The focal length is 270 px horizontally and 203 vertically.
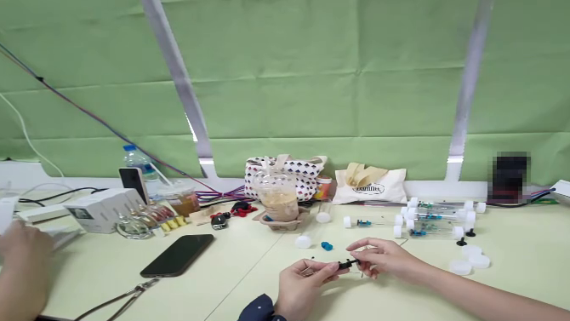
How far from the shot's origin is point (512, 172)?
23.10 inches

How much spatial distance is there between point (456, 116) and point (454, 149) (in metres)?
0.102

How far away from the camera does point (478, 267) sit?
1.194 feet

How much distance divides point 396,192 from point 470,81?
1.222 feet

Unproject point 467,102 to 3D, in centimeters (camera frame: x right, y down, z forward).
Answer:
(44.1, -18.9, 65.3)

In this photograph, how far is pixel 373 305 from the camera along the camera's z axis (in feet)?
1.036

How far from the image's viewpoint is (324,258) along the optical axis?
19.25 inches

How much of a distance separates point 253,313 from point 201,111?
0.793m

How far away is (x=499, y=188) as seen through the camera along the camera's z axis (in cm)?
59.3

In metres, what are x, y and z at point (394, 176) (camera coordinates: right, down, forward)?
(0.297, 0.049, 0.707)

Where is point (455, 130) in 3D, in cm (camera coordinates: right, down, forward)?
(42.6, -10.7, 66.1)

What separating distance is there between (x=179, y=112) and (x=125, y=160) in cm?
27.2

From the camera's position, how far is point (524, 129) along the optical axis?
58.1cm

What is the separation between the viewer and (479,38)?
609 millimetres

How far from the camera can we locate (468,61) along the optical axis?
0.626 m

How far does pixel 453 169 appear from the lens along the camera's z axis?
66.9cm

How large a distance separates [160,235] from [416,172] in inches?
27.36

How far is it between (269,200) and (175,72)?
1.968 feet
